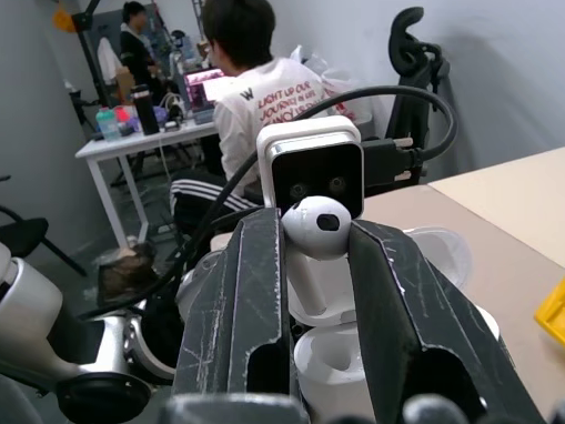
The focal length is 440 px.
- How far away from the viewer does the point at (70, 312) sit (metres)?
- 0.329m
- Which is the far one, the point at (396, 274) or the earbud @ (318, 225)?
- the earbud @ (318, 225)
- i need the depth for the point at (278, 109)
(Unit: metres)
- 1.228m
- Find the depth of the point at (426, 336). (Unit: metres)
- 0.061m
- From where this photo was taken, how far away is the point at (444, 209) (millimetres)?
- 669mm
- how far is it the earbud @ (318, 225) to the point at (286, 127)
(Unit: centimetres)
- 9.9cm
